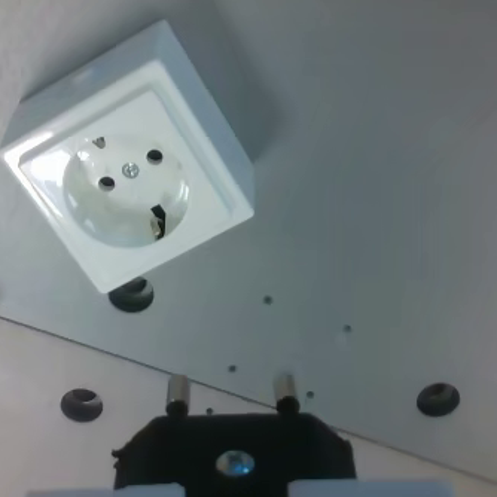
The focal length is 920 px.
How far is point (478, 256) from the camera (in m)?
0.355
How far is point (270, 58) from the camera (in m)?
0.316
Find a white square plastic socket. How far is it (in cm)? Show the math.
Pixel: (137, 170)
Opposite edges: (75, 74), (181, 253)
Span in the image = √((181 − 75)² + (253 − 74)²) = 208 px
Physical span ≈ 6.9 cm
Distance from the camera = focal length × physical span ÷ span in the image = 920 × 6.9 ÷ 208 = 30.5 cm
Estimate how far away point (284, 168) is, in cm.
33.6
